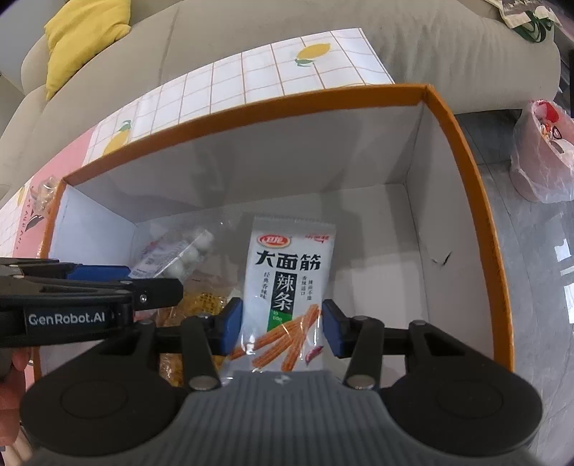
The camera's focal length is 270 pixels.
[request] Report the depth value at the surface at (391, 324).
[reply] 18.5 centimeters
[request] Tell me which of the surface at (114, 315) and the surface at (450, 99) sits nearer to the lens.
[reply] The surface at (114, 315)
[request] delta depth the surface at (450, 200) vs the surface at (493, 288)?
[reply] 3.7 centimeters
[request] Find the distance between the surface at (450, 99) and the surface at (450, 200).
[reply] 51.4 centimeters
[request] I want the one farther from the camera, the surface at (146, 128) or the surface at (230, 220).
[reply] The surface at (146, 128)
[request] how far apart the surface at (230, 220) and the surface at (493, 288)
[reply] 21.2 centimeters
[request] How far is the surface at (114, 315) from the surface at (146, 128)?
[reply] 34.3 centimeters
